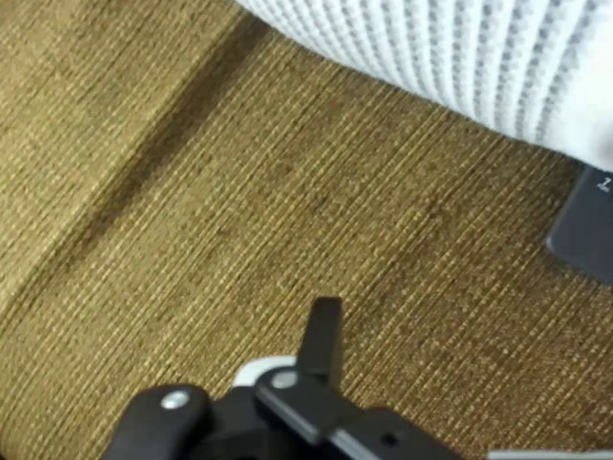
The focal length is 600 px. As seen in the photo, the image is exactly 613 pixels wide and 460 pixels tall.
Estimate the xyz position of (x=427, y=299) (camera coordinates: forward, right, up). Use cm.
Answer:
(24.7, 5.0, -2.9)

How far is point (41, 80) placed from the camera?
30.7 centimetres

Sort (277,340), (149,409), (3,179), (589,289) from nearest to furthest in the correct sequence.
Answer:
(149,409) → (589,289) → (277,340) → (3,179)

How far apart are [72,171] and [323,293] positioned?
0.431 ft

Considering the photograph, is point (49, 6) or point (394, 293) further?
point (49, 6)

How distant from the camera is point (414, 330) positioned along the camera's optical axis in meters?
0.248

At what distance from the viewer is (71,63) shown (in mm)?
303

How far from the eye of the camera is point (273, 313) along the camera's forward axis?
0.863 ft

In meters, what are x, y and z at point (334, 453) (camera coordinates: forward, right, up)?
(0.091, 0.004, -0.034)

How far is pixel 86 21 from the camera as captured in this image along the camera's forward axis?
30.3 cm

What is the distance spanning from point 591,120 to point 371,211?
10.8cm

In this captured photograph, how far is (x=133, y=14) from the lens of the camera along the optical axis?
29.7 centimetres

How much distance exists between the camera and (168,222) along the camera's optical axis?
0.924 ft

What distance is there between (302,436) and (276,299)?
165 millimetres

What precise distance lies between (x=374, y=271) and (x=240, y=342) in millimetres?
66

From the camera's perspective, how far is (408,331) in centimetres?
24.8

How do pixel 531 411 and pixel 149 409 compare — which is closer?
pixel 149 409

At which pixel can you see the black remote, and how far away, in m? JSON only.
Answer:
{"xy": [611, 242], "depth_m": 0.219}
